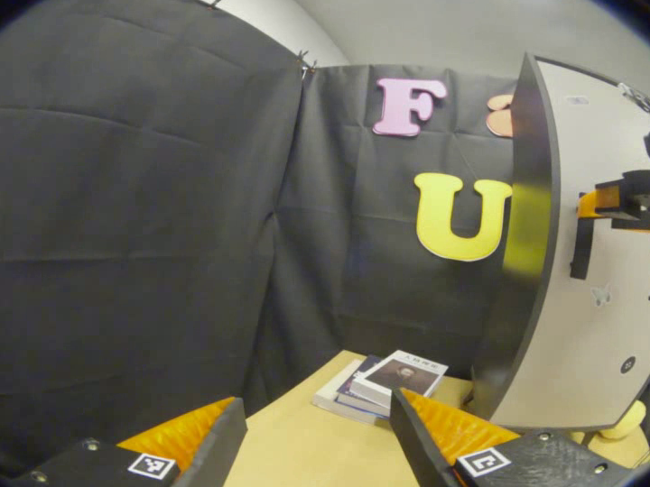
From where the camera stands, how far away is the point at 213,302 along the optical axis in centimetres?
85.6

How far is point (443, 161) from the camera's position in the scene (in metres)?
0.959

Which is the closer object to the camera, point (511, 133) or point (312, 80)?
point (511, 133)

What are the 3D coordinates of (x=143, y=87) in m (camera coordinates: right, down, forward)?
(-0.485, -0.493, 0.562)

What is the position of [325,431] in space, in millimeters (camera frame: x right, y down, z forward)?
(5, 472, 513)

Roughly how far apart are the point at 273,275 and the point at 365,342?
1.481ft

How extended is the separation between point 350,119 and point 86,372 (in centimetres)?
133.2

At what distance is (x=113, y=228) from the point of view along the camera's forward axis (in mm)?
571

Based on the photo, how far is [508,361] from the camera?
40.0cm

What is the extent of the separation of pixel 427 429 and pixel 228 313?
907mm

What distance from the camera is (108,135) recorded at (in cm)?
51.8

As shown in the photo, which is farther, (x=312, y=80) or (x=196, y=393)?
(x=312, y=80)

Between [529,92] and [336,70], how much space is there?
0.979 meters

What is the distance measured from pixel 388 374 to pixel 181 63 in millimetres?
1162

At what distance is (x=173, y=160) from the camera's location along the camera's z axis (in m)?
0.700

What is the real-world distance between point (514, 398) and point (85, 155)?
1.075 m

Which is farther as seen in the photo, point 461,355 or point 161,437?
point 461,355

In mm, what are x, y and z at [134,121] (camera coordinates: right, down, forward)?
(-493, -373, 570)

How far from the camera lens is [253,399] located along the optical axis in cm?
104.0

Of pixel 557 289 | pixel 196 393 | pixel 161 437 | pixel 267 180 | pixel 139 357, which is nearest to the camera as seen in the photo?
pixel 161 437

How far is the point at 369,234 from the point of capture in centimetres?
102.4

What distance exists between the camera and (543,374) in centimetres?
35.4

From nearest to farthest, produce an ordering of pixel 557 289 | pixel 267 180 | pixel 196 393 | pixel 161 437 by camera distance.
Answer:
pixel 161 437 → pixel 557 289 → pixel 196 393 → pixel 267 180
